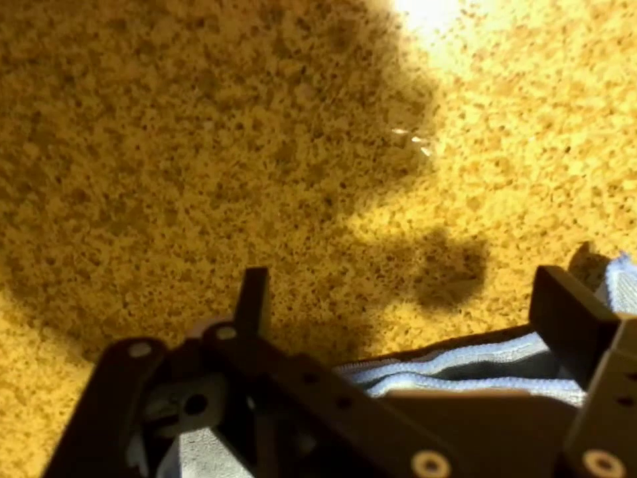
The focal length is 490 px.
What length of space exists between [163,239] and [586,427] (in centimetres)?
21.3

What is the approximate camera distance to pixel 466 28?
0.214 metres

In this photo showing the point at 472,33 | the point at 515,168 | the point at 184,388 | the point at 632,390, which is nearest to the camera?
the point at 632,390

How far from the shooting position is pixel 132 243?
9.84 inches

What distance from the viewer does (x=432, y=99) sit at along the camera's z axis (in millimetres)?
224

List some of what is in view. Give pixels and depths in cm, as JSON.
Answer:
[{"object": "doubled hem", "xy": [468, 356], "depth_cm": 25.6}]

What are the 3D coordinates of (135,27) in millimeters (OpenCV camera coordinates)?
(-81, -94, 215)

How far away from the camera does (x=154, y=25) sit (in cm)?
21.4

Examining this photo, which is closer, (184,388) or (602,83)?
(184,388)

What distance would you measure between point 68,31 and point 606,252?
0.278m

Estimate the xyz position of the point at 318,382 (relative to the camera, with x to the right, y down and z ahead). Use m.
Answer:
(0.000, 0.027, 0.090)

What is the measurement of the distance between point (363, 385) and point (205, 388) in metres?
0.166

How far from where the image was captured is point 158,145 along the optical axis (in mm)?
232

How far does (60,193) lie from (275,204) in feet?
0.353

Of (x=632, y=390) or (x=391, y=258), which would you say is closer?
(x=632, y=390)

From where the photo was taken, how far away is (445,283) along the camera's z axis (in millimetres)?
257

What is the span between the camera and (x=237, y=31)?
215 mm

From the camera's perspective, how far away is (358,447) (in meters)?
0.073
